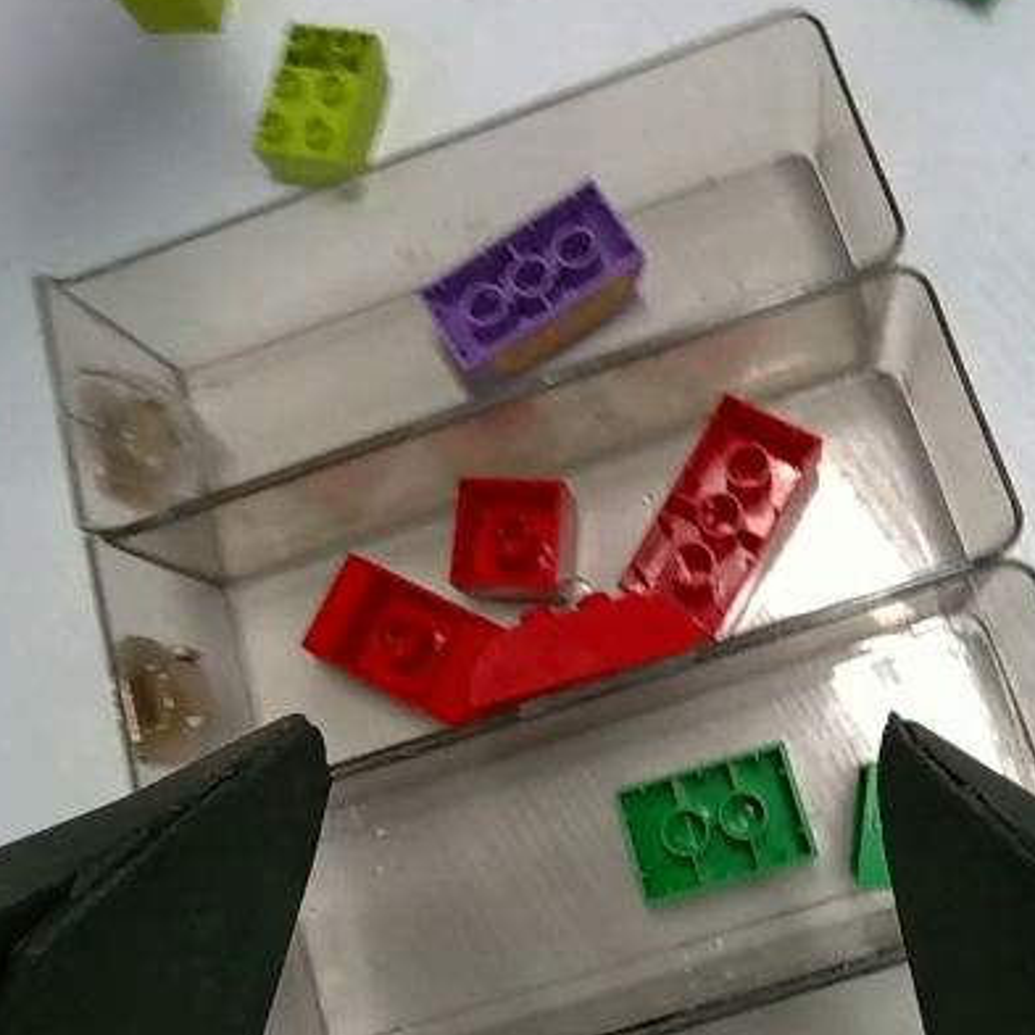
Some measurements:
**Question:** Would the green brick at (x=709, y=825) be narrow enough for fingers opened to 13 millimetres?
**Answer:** no

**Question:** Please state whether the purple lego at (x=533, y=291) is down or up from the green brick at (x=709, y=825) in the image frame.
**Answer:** up

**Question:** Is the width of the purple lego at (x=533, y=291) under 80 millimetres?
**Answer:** yes

